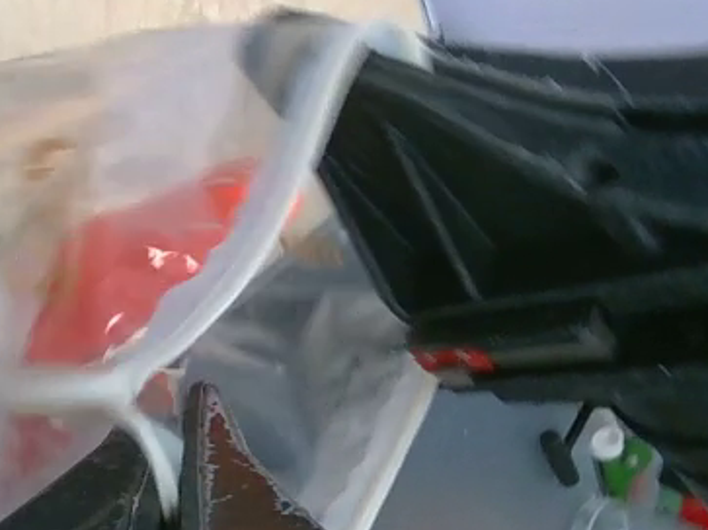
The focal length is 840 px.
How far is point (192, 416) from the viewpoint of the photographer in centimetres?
11.9

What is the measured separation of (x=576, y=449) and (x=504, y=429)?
0.142 m

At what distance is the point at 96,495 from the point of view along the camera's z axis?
87 mm

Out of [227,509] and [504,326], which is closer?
[227,509]

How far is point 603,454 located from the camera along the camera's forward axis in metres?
0.980

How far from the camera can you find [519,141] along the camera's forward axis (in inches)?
7.02

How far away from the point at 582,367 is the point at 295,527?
0.416 feet

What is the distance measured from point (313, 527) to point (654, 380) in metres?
0.126

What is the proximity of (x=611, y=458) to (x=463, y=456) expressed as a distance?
27.3cm

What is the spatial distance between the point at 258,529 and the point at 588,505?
96.6 cm

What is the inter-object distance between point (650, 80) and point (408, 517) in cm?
60.4

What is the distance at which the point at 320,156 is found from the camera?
7.92 inches

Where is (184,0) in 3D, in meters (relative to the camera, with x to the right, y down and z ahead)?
(-0.113, -0.174, 0.541)

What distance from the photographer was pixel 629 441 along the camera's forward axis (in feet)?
3.378

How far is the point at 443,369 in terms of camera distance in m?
0.216

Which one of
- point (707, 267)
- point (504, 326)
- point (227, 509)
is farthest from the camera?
point (504, 326)

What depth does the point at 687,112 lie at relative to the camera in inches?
7.03

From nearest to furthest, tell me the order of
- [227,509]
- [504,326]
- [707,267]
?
[227,509] → [707,267] → [504,326]

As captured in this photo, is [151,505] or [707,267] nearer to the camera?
[151,505]

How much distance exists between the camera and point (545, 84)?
0.611 ft

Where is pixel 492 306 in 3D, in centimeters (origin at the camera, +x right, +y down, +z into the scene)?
(3.1, 1.0, 20.4)

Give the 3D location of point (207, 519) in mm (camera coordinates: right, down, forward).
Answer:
(-15, 25, 83)
